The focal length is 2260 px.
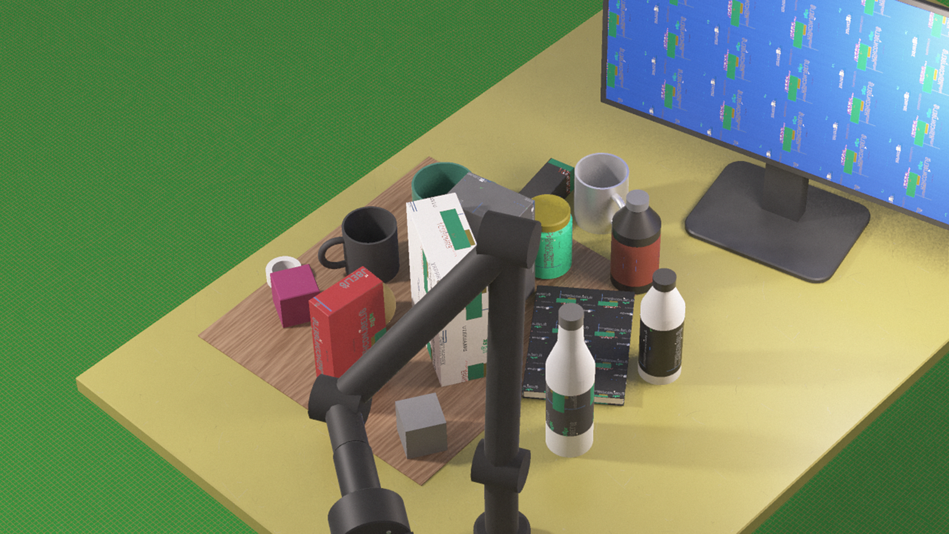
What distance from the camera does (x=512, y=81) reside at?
10.962 ft

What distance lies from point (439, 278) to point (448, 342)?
0.375 feet

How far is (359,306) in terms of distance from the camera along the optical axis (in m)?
2.793

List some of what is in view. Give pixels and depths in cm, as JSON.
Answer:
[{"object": "bottle", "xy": [635, 244], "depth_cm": 295.6}]

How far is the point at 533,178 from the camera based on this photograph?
10.257 feet

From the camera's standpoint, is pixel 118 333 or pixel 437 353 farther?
pixel 118 333

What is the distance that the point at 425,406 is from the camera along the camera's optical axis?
2818mm

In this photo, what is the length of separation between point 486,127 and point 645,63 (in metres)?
0.314

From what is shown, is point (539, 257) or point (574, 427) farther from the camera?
point (539, 257)

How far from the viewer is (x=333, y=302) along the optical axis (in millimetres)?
2775

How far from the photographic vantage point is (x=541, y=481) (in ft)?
9.179

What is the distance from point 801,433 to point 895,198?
0.351 metres

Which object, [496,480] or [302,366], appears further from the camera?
[302,366]

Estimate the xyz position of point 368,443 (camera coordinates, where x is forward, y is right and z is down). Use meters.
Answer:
(2.462, -0.116, 0.193)

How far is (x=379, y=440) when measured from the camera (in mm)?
2848

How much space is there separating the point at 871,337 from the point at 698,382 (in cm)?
24.4

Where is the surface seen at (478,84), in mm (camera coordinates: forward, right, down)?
(4753, 9, -385)

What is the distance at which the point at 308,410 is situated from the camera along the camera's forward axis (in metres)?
2.497
